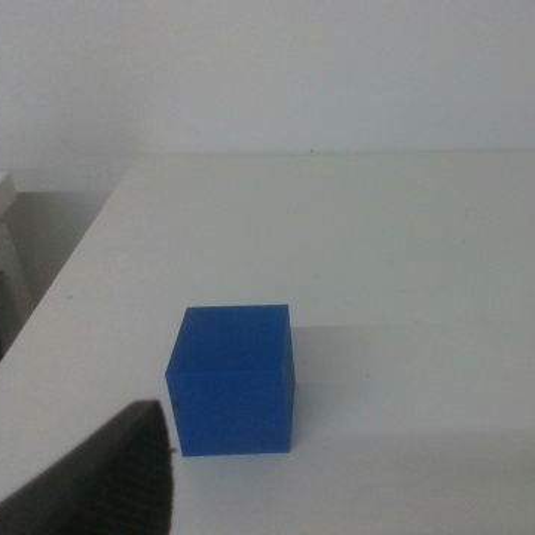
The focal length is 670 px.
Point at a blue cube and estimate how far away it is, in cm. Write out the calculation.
Pixel: (232, 379)
Edges: (228, 306), (232, 454)
Span in pixels = √((232 − 228)² + (454 − 306)²) = 148 px
Actual span ≈ 7.1 cm
Distance = focal length × actual span ÷ span in pixels = 670 × 7.1 ÷ 148 = 32.1 cm
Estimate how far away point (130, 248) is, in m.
0.493
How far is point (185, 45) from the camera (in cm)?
58.4
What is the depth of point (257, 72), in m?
0.595
